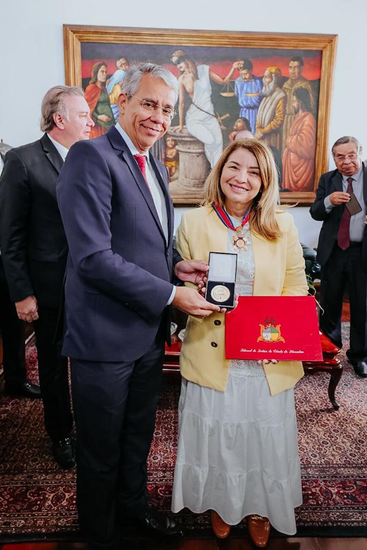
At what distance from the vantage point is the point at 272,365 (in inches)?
66.9

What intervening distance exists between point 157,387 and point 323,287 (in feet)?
8.50

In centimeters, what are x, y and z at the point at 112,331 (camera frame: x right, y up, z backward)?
(-25, -20, -146)

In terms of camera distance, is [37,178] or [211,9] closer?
[37,178]

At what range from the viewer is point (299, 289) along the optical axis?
5.87 feet

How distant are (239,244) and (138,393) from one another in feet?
2.45

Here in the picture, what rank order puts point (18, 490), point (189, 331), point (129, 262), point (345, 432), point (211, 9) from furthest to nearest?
point (211, 9) → point (345, 432) → point (18, 490) → point (189, 331) → point (129, 262)

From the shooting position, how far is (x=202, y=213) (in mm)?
1710

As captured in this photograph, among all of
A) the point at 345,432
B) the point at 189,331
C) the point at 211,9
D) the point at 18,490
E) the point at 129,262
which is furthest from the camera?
the point at 211,9

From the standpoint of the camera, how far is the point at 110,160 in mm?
1376

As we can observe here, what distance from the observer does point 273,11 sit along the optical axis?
15.4 ft

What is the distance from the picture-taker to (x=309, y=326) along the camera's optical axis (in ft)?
5.29

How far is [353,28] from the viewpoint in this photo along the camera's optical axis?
15.8 ft

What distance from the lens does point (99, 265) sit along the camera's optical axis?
4.36ft

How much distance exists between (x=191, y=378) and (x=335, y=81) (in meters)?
4.58

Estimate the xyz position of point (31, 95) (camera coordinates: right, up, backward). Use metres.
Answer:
(-1.72, 2.05, -4.67)

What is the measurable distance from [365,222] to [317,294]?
1430 mm

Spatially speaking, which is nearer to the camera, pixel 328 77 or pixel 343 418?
pixel 343 418

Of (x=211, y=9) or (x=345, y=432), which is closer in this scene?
(x=345, y=432)

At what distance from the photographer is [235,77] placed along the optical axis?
15.6 feet

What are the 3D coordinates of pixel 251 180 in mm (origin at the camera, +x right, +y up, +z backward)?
(270, 375, -1623)

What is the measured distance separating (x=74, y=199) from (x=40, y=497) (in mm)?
1669

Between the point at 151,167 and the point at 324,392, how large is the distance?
8.11 ft
